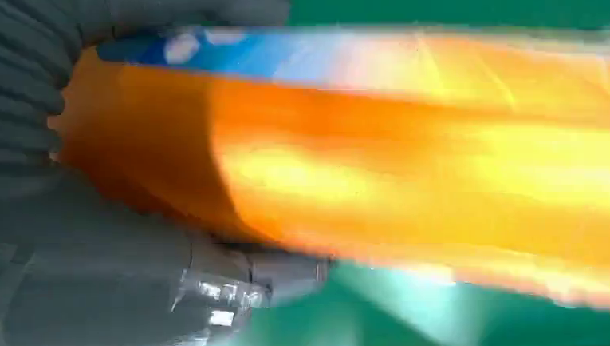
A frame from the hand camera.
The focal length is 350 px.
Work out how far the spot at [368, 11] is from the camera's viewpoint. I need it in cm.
Approx. 15.4 centimeters
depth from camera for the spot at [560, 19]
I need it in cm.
Approx. 15.4 centimeters
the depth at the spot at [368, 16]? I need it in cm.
Approx. 15.5 centimeters
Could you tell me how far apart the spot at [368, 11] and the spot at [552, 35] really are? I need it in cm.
Approx. 8.5 centimeters
